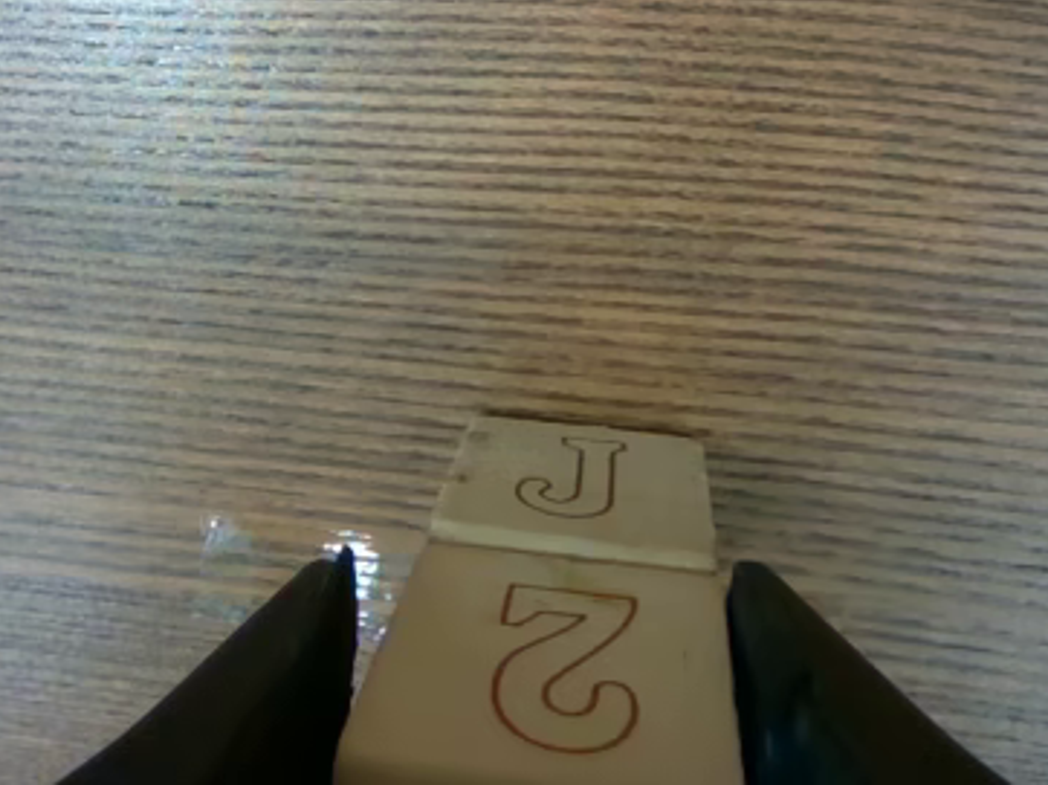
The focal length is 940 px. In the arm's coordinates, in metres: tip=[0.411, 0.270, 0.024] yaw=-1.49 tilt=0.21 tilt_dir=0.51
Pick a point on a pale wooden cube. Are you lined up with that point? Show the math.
Pale wooden cube: at (551, 679)
Where the gripper would land: (536, 606)
Offset right in the image ≈ 0.002 m
Offset up in the image ≈ 0.005 m (measured in the arm's xy plane; from this camera angle, the point appears below the landing spot)
Image right, in the arm's axes = (cos(yaw), sin(yaw)) = (cos(-1.49), sin(-1.49)) = (0.081, -0.997)
Image up, in the arm's axes = (-sin(yaw), cos(yaw)) = (0.997, 0.081)
Move = offset right × image right + offset up × image up = 0.002 × (0.081, -0.997) + 0.005 × (0.997, 0.081) = (0.005, -0.002) m
New position = tip + move = (0.411, 0.270) + (0.005, -0.002) = (0.416, 0.268) m
Distance to move = √(0.005² + (-0.002)²) = 0.005 m
Lined up (within 0.02 m)? 0.005 < 0.02, so yes
